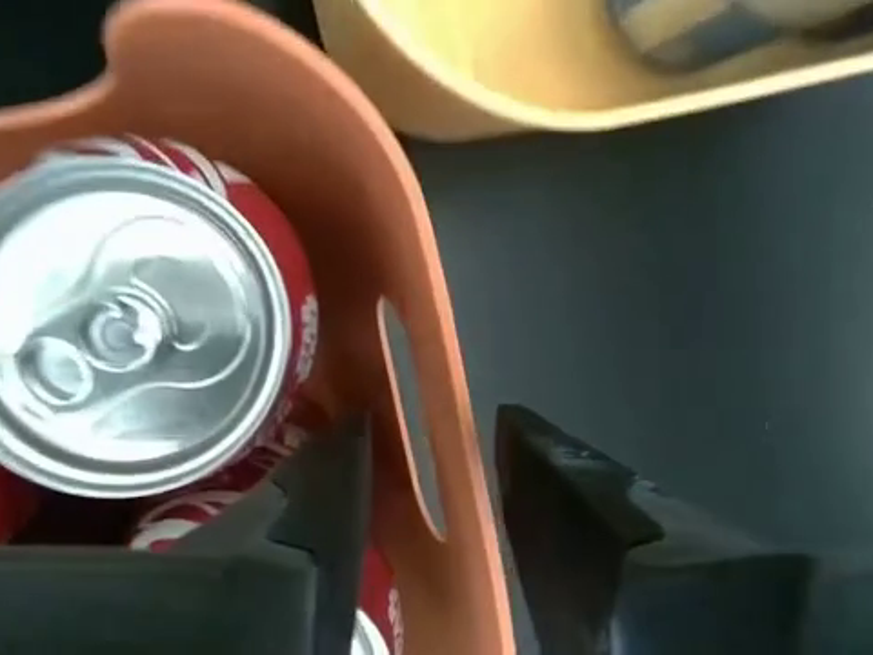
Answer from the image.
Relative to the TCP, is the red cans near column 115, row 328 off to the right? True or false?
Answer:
False.
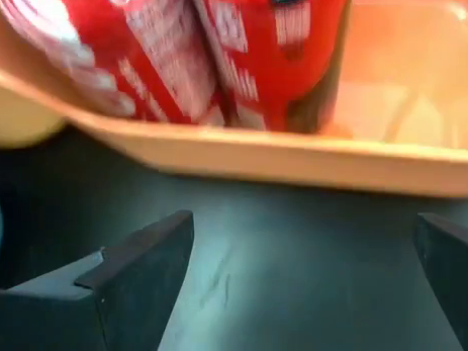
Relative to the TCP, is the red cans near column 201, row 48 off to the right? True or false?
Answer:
False.
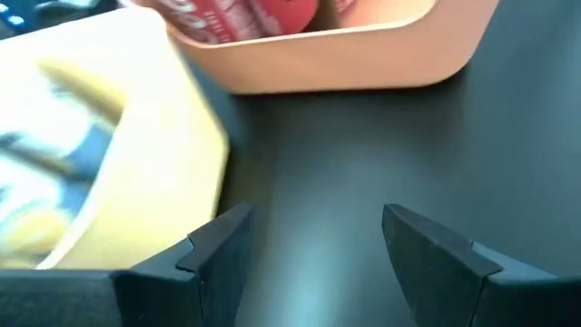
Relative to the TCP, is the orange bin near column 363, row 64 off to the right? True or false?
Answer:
True.
